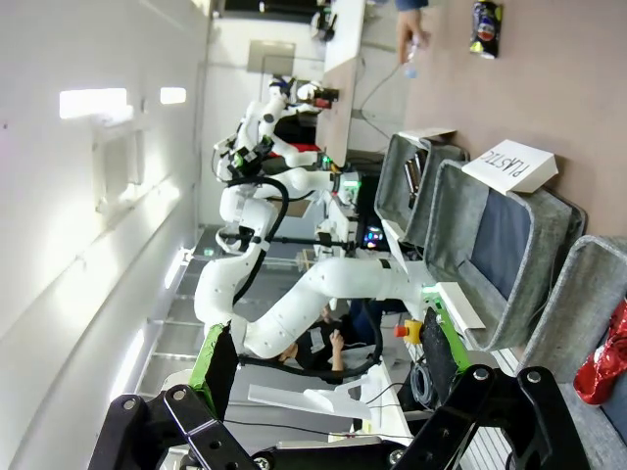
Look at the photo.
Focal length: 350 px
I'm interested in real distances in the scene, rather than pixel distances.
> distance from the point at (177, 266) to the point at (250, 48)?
Looks like 3691 mm.
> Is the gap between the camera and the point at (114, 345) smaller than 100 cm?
no
